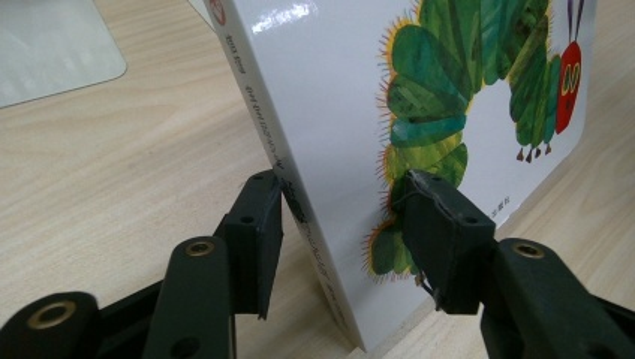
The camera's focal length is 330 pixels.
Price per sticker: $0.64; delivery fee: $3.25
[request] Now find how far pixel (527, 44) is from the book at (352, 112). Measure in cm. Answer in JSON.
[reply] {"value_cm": 10.2}
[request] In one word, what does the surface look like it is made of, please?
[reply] Wood
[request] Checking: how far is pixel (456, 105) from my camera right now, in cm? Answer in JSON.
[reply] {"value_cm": 10.7}
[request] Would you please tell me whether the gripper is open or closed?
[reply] The gripper is open, with its jaws apart.
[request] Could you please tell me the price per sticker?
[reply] $0.64 per sticker
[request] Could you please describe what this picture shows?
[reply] A black two-fingered gripper has its jaws around the corner of a white book with a green caterpillar with a red head on its cover, above a pale wood-grain surface.
